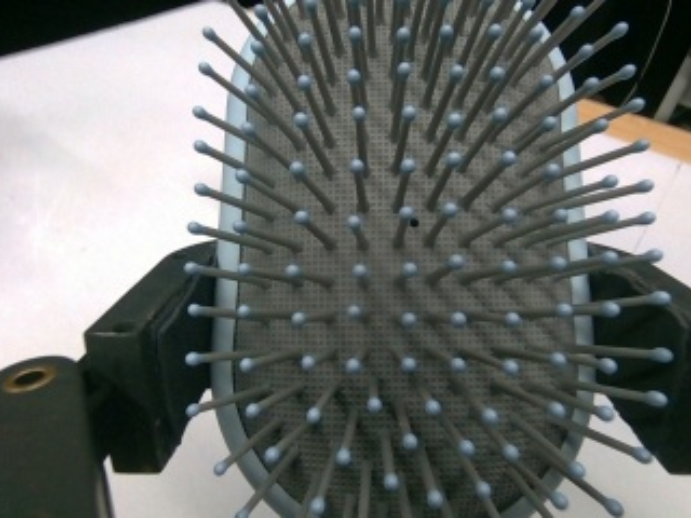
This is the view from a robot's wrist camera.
Depth reading at the point at (670, 432)? No need to be exact.

approximately 0.07 m

Depth reading at the brush at (389, 268)? No need to be exact.

approximately 0.08 m

Depth reading at the point at (497, 236)? No need to be exact.

approximately 0.08 m

Depth reading at the point at (22, 370)? No need to be exact.

approximately 0.06 m

Depth reading at the point at (137, 74)? No need to be exact.

approximately 0.41 m

Depth reading at the point at (195, 460)? No need to be exact.

approximately 0.17 m

Estimate how far from the lens the point at (268, 67) is. No need to be exact.

approximately 0.08 m

